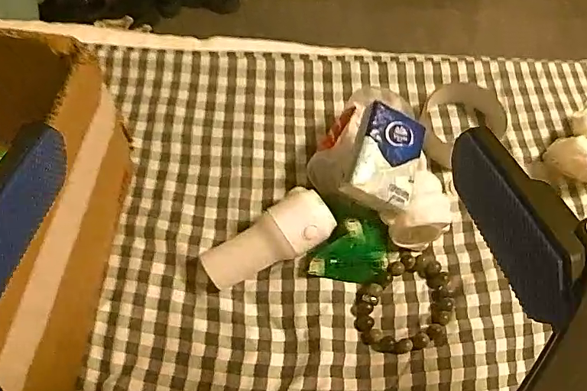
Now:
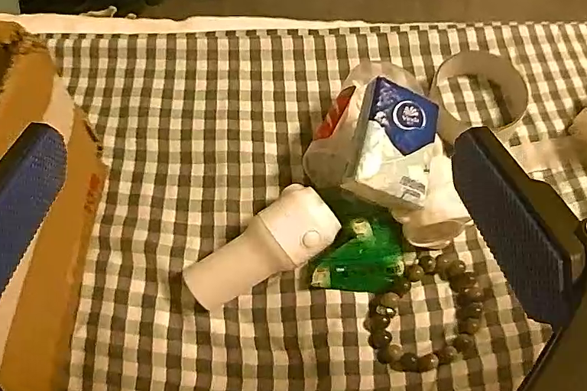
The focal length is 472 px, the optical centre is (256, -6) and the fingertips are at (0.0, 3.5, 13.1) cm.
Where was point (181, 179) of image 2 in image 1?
[200, 179]
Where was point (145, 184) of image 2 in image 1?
[168, 181]
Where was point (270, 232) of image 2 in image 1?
[277, 225]
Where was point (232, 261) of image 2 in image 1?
[243, 248]
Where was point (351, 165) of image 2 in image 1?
[347, 173]
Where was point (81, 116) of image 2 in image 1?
[119, 119]
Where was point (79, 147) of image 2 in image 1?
[117, 146]
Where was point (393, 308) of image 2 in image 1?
[376, 297]
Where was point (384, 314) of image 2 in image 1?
[369, 301]
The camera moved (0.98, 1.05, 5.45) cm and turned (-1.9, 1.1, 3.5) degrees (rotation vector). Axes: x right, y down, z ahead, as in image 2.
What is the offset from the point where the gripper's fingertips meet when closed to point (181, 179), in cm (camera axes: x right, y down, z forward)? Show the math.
Same point in image 1: (200, 179)
Lens distortion: too large to triangulate
Estimated depth ≈ 32.3 cm
Right of the camera ≈ -5.5 cm
Down from the camera ≈ 13.6 cm
Offset = (right, down, depth) - fingertips = (-5.5, 13.6, 32.3) - (0.0, 3.5, 13.1) = (-5.5, 10.1, 19.2) cm
Between the fingers? no
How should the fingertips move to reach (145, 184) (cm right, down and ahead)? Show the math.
Same point in image 1: (168, 181)
Lens distortion: too large to triangulate
Estimated depth ≈ 32.0 cm
Right of the camera ≈ -8.2 cm
Down from the camera ≈ 14.0 cm
Offset = (right, down, depth) - fingertips = (-8.2, 14.0, 32.0) - (0.0, 3.5, 13.1) = (-8.2, 10.5, 18.9) cm
Between the fingers? no
